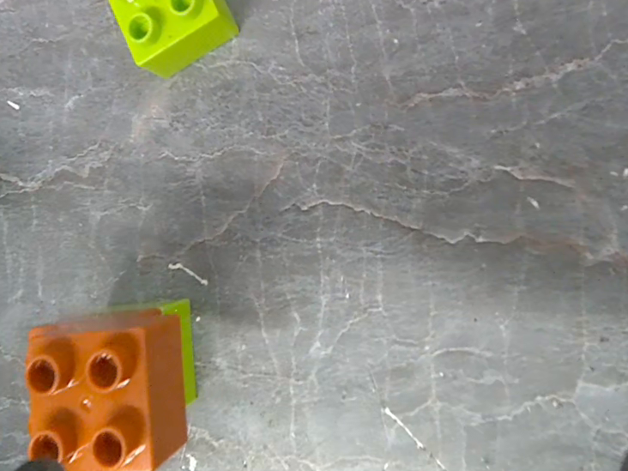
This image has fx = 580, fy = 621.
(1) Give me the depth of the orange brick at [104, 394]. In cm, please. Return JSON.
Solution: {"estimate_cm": 14.1}
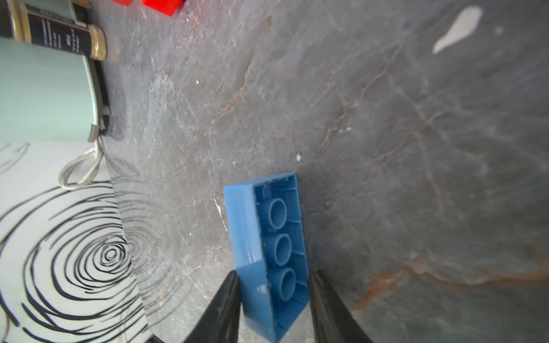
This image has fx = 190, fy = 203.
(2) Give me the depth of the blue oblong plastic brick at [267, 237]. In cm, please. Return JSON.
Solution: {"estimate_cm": 8.5}
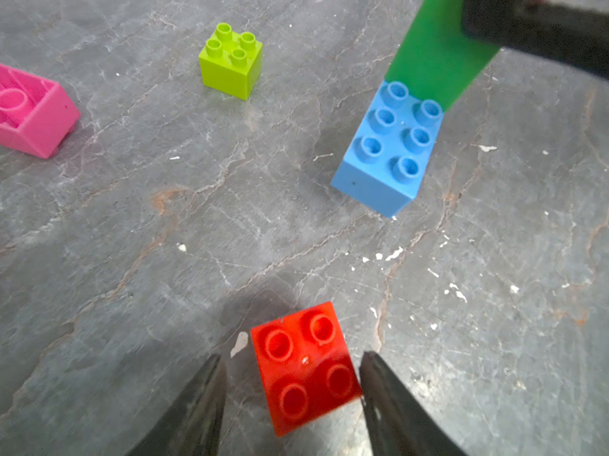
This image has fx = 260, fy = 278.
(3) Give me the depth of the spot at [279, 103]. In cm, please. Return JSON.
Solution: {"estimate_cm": 17.9}
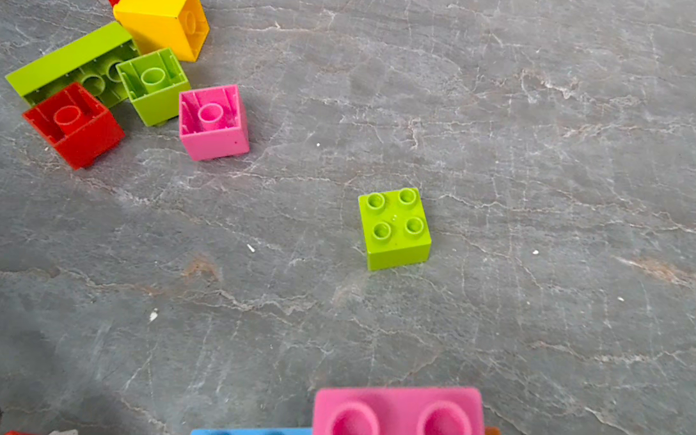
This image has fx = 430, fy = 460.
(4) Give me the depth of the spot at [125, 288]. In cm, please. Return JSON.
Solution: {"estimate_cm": 22.2}
